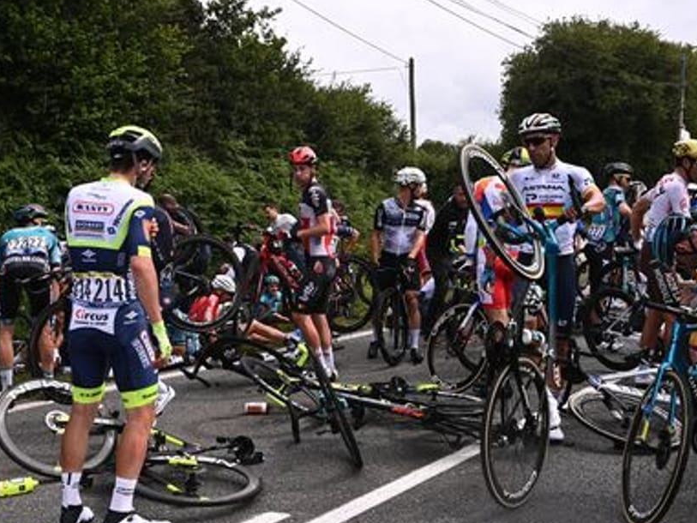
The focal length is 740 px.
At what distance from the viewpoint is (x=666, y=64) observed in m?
46.5

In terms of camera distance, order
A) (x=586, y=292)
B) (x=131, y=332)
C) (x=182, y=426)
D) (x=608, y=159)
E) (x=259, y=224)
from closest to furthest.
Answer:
1. (x=131, y=332)
2. (x=182, y=426)
3. (x=586, y=292)
4. (x=259, y=224)
5. (x=608, y=159)

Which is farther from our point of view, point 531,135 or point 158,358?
point 531,135

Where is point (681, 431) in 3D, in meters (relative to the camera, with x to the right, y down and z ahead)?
(1.73, 0.89, 3.90)

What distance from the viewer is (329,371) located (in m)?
6.86

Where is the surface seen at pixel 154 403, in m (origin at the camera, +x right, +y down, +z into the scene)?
(-1.06, 0.77, 4.03)

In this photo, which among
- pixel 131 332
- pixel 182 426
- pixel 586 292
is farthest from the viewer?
pixel 586 292

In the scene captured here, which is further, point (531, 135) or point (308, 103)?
point (308, 103)

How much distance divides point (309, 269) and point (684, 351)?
12.6 feet

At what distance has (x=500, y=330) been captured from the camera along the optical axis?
454 centimetres

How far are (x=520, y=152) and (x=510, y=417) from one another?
328 cm

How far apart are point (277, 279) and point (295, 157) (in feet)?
6.94

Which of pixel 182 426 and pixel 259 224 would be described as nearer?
pixel 182 426

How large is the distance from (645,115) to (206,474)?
45.4 meters

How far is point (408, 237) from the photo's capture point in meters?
8.63

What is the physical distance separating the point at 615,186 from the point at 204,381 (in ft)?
21.5

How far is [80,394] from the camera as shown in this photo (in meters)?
3.91

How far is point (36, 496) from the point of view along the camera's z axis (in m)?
4.37

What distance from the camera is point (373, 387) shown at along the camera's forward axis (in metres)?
5.32

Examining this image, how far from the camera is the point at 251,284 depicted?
852 cm

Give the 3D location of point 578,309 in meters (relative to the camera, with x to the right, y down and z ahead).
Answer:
(2.60, 0.54, 8.45)

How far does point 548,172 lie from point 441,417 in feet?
6.52

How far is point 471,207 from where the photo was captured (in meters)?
4.10
